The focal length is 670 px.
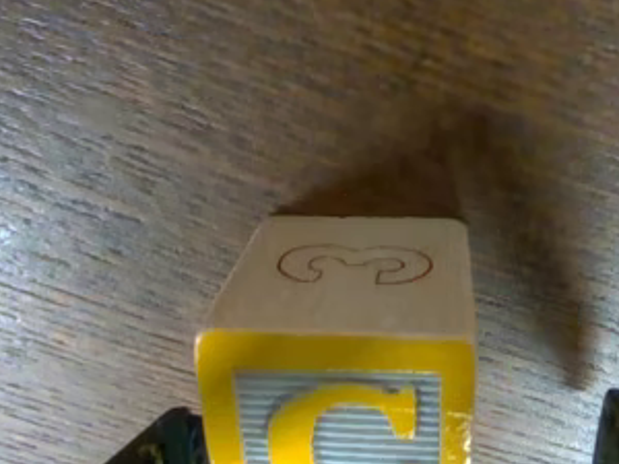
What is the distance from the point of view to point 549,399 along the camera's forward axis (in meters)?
0.101

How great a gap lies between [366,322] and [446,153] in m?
0.030

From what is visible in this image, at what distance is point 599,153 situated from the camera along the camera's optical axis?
0.276 feet

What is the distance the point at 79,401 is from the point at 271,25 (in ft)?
0.236

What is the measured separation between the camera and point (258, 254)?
8.5cm

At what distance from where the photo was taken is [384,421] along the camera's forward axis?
0.230 ft

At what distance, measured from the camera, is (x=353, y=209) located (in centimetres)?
9.4

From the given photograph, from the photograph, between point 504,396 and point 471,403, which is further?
point 504,396

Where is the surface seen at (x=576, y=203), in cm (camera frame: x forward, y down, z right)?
(8.7, -0.4, 3.6)

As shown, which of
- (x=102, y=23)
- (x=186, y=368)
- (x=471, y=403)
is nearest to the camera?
(x=471, y=403)

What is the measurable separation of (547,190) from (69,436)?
3.57 inches

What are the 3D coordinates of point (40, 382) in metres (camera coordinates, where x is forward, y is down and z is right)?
(0.118, 0.025, -0.045)

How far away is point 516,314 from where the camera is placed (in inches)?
3.78

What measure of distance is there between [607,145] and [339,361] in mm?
46

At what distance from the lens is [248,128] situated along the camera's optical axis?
92 millimetres

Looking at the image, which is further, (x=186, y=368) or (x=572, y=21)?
(x=186, y=368)

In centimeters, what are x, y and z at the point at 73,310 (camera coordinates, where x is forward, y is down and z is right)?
(11.0, 1.2, -3.7)

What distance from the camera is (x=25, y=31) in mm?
93

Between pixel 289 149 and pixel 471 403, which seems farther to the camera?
pixel 289 149

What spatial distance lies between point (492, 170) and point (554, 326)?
26 millimetres

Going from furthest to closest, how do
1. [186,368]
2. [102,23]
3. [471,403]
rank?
1. [186,368]
2. [102,23]
3. [471,403]

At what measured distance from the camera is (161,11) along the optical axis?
0.288ft
